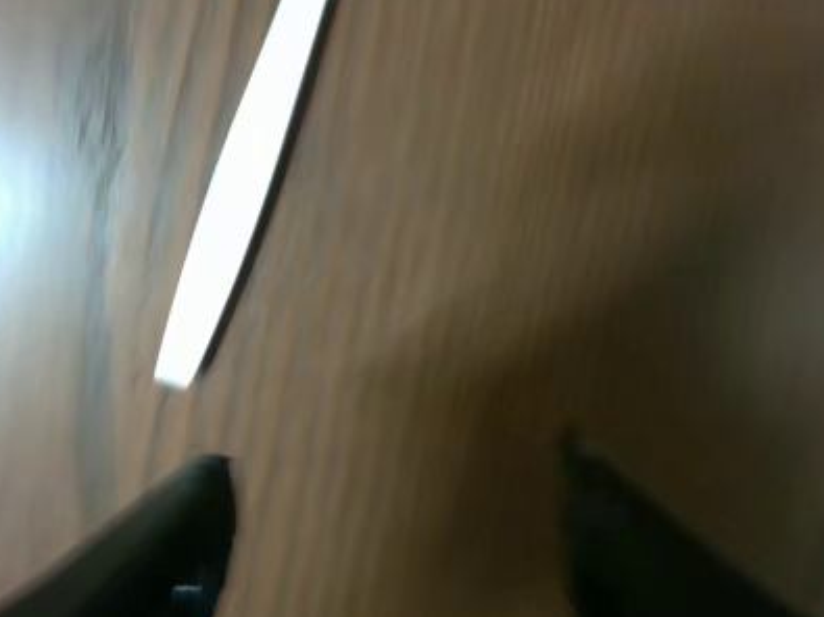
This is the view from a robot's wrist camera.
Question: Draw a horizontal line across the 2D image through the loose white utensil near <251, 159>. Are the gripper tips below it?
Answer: Yes.

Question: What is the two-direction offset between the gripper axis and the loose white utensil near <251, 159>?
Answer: Go 30 mm left and 25 mm up.

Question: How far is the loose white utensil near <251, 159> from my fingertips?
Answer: It measures 82 mm.

